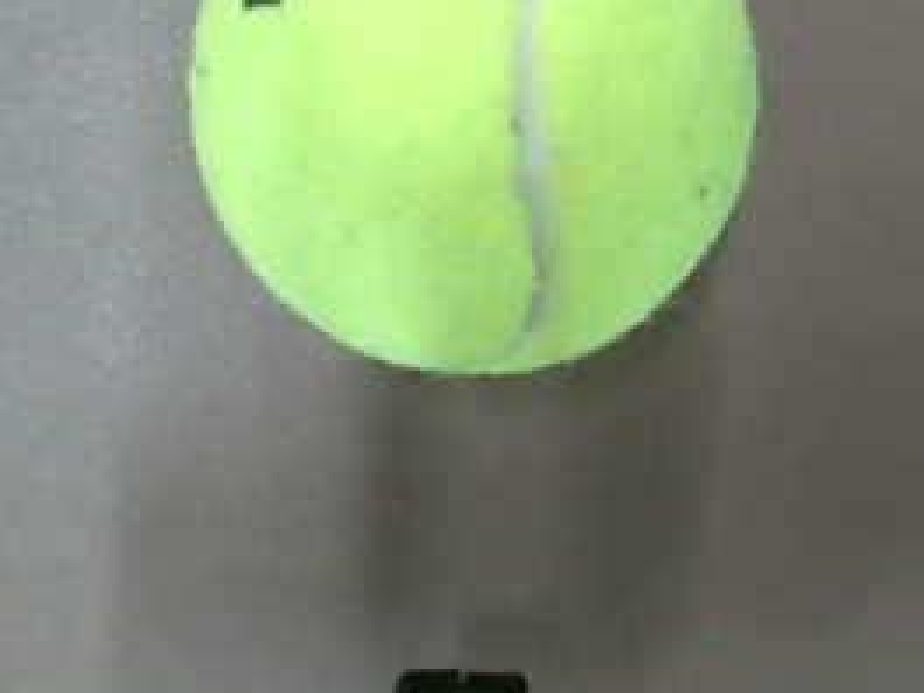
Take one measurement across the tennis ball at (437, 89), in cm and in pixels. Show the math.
True span: about 6.3 cm
Endpoints: (190, 89), (757, 89)
Span in the image = 757 - 190 = 567 px
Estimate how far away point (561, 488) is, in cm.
19.6
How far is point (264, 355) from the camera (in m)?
0.190
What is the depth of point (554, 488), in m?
0.196
